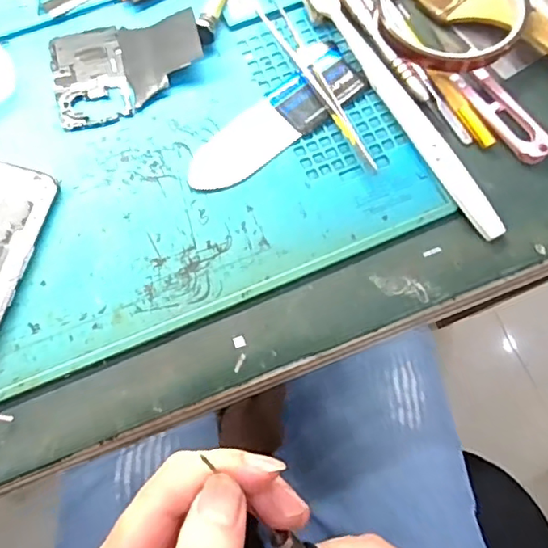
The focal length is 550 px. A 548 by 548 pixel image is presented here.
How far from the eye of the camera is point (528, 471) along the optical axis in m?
1.075

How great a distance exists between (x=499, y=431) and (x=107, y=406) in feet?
3.213

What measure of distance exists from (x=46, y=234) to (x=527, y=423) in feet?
3.360

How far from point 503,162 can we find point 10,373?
0.289 metres

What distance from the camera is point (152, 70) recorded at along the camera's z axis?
12.37 inches

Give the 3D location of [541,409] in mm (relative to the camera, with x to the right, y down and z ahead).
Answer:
(474, 242, 1076)

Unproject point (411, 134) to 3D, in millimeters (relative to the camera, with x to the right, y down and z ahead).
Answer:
(75, -79, 318)

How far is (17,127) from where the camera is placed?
0.974 ft

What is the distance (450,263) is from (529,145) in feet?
0.271

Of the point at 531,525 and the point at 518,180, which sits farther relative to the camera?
the point at 531,525

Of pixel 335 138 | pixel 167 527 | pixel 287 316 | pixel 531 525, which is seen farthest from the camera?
pixel 531 525

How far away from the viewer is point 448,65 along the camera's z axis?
331mm

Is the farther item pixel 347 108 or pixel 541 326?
pixel 541 326

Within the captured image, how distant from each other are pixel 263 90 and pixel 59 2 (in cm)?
14.1

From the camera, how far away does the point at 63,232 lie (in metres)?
0.284

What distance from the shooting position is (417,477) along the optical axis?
501mm

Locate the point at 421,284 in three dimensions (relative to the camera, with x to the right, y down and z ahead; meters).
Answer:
(0.075, 0.005, 0.299)

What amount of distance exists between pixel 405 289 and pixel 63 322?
178mm

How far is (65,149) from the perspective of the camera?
0.297 metres

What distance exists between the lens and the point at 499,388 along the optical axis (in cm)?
109.0

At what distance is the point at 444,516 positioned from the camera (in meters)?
0.502

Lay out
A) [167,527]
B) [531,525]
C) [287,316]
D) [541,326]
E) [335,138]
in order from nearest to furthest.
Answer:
[167,527] < [287,316] < [335,138] < [531,525] < [541,326]

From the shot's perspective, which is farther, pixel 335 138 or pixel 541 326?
pixel 541 326
